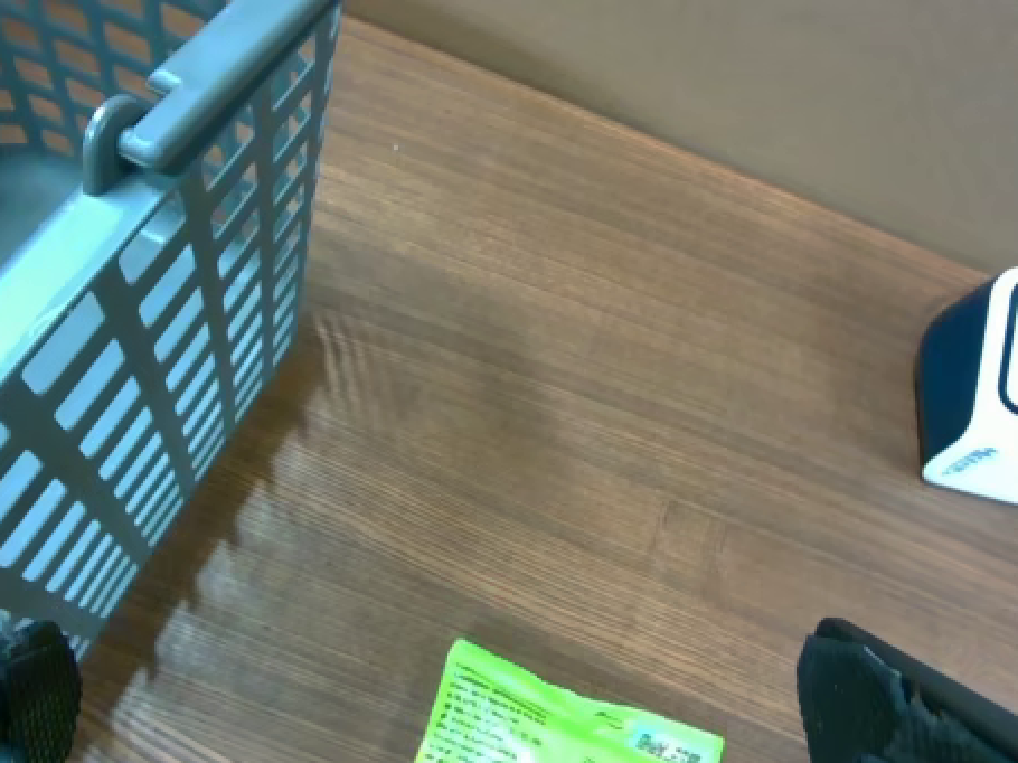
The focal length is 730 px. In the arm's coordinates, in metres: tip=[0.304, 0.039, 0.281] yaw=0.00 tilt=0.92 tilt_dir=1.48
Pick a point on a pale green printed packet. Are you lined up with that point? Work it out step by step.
Pale green printed packet: at (526, 746)
Spot straight below the gripper: (362, 736)
Gap right in the picture ~ 0.077 m
Gap up in the picture ~ -0.004 m
Picture right, in the arm's axes = (cos(yaw), sin(yaw)) = (cos(0.00), sin(0.00)) = (1.000, 0.000)
Picture up, in the arm's axes = (-sin(yaw), cos(yaw)) = (0.000, 1.000)
Move = gap right * picture right + gap up * picture up = 0.077 * (1.000, 0.000) + (-0.004) * (0.000, 1.000) = (0.077, -0.004) m
Target = tip + move = (0.304, 0.039) + (0.077, -0.004) = (0.381, 0.035) m
Length of the move = sqrt(0.077**2 + (-0.004)**2) = 0.077 m
Lined up (within 0.02 m)? 0.077 >= 0.02, so no
